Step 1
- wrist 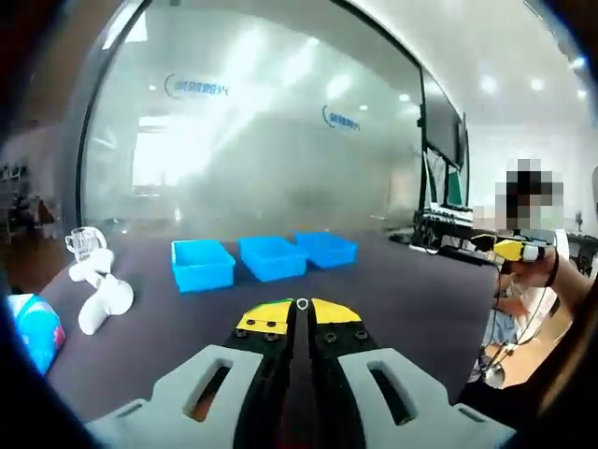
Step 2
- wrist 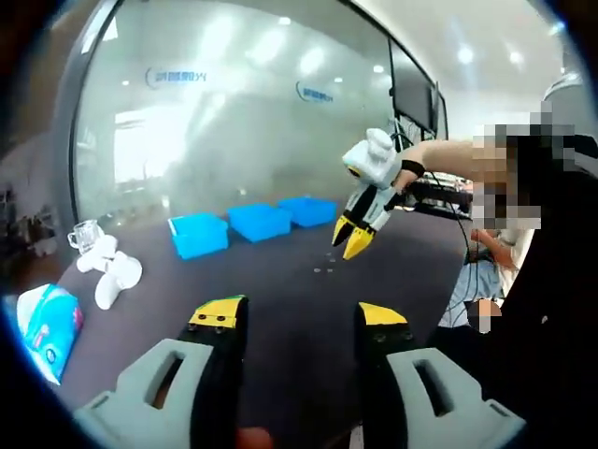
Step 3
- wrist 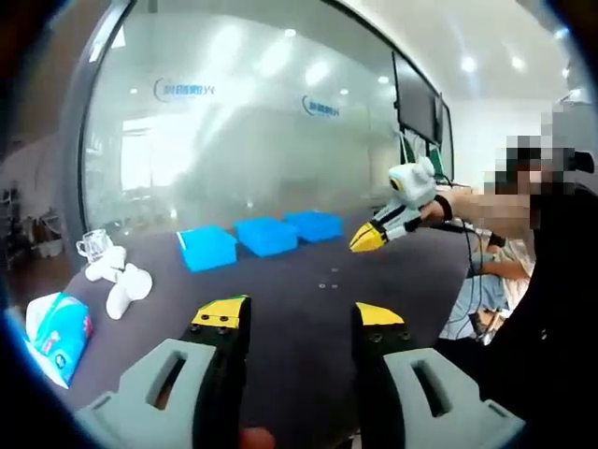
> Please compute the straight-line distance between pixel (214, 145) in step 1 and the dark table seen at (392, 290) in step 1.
64.9 centimetres.
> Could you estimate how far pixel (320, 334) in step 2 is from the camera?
19.5 centimetres.
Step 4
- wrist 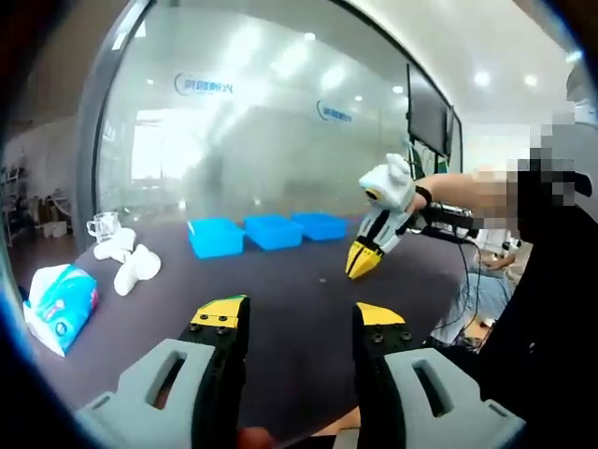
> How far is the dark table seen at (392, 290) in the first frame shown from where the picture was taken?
38.9 centimetres.
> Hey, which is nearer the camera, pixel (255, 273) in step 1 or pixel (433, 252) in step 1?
Pixel (255, 273) in step 1.
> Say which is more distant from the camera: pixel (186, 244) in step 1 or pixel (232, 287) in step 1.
Pixel (186, 244) in step 1.
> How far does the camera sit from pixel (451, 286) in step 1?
38.0 centimetres.
